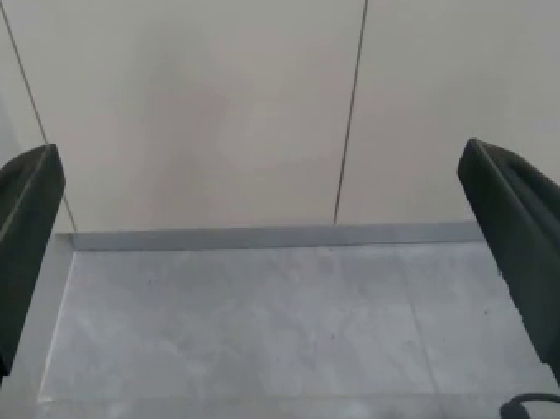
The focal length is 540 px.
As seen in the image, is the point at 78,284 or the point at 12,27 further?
the point at 78,284

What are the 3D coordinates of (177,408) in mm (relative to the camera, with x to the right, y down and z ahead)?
(-143, 274, 743)

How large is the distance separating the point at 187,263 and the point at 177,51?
407 mm

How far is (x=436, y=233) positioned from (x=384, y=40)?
16.72 inches

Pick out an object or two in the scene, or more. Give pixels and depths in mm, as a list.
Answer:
- cabinet doors (192, 45): 589 mm

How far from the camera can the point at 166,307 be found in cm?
84.1

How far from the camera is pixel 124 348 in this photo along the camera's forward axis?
79.0 cm

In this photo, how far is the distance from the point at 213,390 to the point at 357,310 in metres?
0.254

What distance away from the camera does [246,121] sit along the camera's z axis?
0.672m

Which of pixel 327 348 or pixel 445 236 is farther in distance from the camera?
pixel 445 236

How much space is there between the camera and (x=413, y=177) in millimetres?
779

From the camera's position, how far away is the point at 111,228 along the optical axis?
783 millimetres

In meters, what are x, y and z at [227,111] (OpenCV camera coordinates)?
(-0.067, -0.123, 0.658)

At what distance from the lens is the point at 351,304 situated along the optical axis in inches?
34.26

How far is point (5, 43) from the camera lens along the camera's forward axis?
0.561m

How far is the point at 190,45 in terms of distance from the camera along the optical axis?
589 millimetres

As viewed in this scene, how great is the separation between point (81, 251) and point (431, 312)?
57.9cm

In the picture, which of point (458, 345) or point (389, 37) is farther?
point (458, 345)
